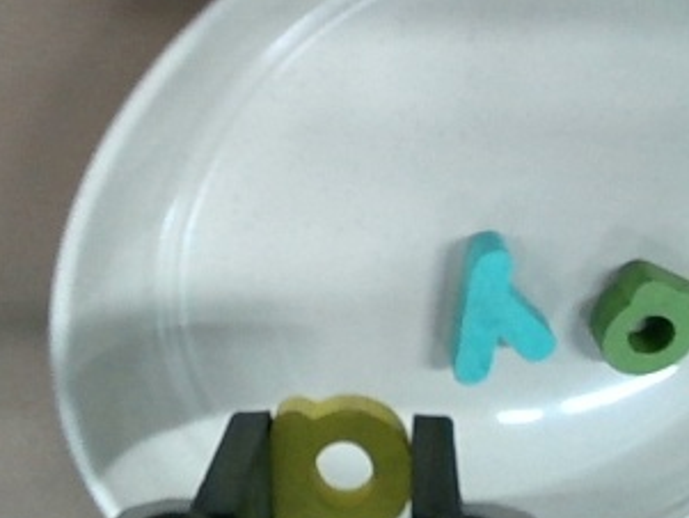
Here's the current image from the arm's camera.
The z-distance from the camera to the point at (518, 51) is 16.8 cm.
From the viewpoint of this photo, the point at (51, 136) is 17.4 cm away.
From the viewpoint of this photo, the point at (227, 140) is 17.2 cm away.
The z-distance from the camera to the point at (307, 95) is 16.9 cm.
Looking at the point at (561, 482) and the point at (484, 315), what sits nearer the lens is the point at (484, 315).
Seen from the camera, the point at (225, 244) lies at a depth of 18.4 cm.
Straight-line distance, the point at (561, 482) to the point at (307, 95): 12.5 cm.
